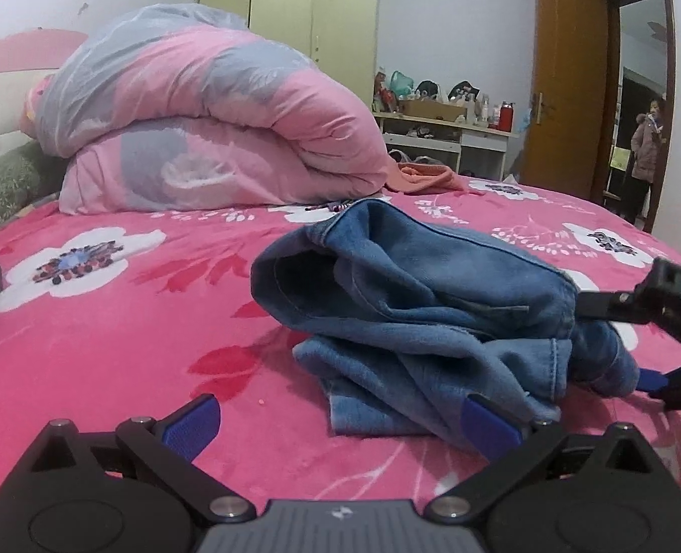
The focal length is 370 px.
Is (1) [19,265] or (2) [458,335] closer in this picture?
(2) [458,335]

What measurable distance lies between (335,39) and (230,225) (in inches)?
69.75

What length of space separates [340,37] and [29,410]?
2.165 meters

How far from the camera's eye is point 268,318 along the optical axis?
0.325 metres

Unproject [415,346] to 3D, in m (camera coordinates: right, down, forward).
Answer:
(0.039, 0.036, 0.189)

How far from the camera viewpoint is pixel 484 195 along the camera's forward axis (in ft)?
2.784

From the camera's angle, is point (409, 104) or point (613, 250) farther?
point (409, 104)

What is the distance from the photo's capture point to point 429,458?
7.50 inches

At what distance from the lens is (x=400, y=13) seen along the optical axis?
1976 millimetres

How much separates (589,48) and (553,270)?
8.796 feet

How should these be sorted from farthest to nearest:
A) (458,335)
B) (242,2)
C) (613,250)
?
(242,2) → (613,250) → (458,335)

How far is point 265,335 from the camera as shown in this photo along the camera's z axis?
299 millimetres

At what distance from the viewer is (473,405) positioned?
4.98 inches

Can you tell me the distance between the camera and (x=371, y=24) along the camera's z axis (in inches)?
68.69

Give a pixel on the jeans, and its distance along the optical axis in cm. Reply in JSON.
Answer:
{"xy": [437, 312], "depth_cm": 20.5}

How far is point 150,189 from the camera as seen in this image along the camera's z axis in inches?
23.84

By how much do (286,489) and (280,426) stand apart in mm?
47

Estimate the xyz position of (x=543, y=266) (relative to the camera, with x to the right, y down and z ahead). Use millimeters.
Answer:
(126, -8, 209)
